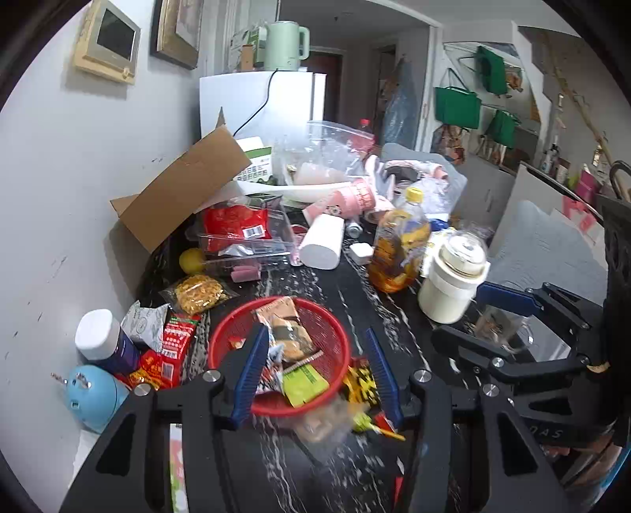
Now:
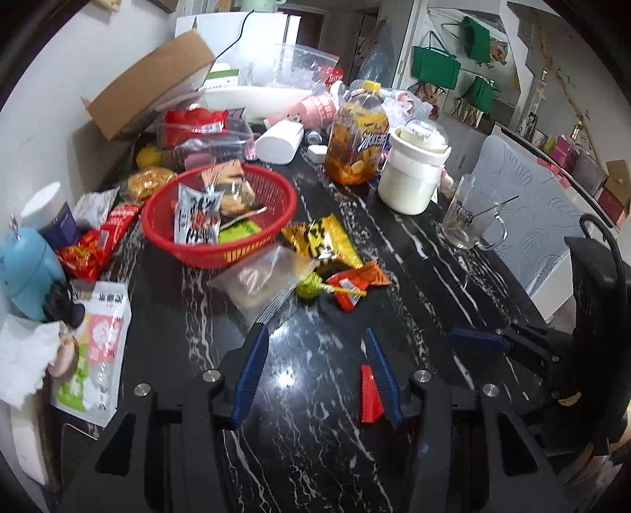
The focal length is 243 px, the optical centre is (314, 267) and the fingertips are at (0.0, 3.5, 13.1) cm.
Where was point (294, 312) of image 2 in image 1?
[347, 440]
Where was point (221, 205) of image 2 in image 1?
[282, 354]
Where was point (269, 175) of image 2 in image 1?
[322, 314]
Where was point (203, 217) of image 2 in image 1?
[268, 371]
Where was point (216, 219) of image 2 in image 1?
[279, 366]
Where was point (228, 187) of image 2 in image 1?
[284, 330]
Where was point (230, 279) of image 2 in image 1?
[296, 422]
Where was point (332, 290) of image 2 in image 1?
[380, 431]
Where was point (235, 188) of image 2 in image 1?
[292, 331]
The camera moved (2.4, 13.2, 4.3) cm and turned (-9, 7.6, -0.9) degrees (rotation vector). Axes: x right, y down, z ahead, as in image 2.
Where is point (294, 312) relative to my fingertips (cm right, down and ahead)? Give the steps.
In image 1: (347, 440)
Lens distortion: too large to triangulate
Depth by eye ≈ 23.3 cm
Right of the camera = (x - centre x) * depth / focal length = (294 - 314) * 23.3 / 243 = -1.9 cm
Down from the camera = (y - centre y) * depth / focal length = (312 - 267) * 23.3 / 243 = 4.3 cm
Offset = (right, down, depth) - fingertips = (-1.9, 4.3, 23.3) - (0.0, 3.5, 13.1) = (-1.9, 0.8, 10.2) cm
Between the fingers? no
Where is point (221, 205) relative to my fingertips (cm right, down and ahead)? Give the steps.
In image 1: (282, 354)
Lens distortion: too large to triangulate
Depth by eye ≈ 26.1 cm
Right of the camera ≈ -10.8 cm
Down from the camera ≈ -7.1 cm
Offset = (right, down, depth) - fingertips = (-10.8, -7.1, 26.1) - (0.0, 3.5, 13.1) = (-10.8, -10.6, 13.0) cm
Between the fingers? no
